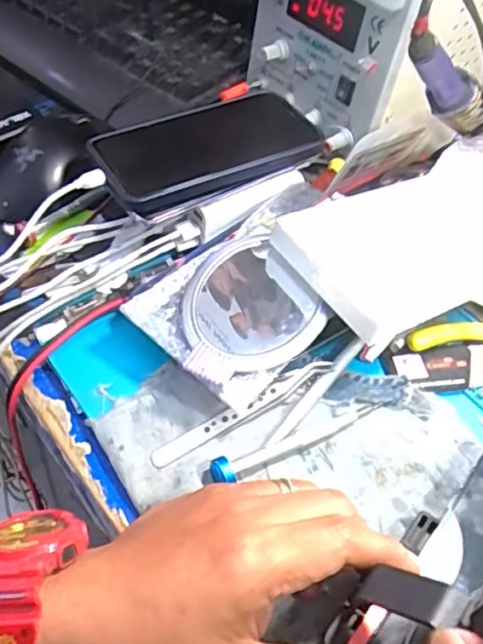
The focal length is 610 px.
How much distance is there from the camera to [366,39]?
0.441 metres

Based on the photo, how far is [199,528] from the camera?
267mm

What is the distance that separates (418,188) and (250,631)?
0.310 m

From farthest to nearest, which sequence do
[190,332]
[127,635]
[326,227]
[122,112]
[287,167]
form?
1. [122,112]
2. [287,167]
3. [326,227]
4. [190,332]
5. [127,635]

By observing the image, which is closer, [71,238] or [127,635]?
[127,635]

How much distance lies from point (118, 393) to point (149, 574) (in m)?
0.126

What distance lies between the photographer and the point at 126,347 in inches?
15.08

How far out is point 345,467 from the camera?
1.137 ft

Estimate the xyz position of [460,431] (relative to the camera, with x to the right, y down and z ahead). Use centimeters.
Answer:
(12.7, 6.4, 36.4)

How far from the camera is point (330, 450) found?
0.351m

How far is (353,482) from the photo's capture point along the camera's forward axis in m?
0.341

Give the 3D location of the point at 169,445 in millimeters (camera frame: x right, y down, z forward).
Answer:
(-41, 69, 341)

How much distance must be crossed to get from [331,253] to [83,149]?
0.206 meters

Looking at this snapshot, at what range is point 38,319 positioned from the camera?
0.391 meters

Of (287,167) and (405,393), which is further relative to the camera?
(287,167)

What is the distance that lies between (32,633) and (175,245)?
0.265 m

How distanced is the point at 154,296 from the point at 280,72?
0.262 metres

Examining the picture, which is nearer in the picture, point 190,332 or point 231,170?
point 190,332

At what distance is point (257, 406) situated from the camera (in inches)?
13.90

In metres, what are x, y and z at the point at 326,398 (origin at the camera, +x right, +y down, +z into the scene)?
(0.050, 0.046, 0.369)

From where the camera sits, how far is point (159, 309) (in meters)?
0.361

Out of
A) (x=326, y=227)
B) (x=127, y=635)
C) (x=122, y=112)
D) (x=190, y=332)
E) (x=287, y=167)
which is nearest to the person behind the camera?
(x=127, y=635)

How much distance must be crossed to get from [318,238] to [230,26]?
0.321 m
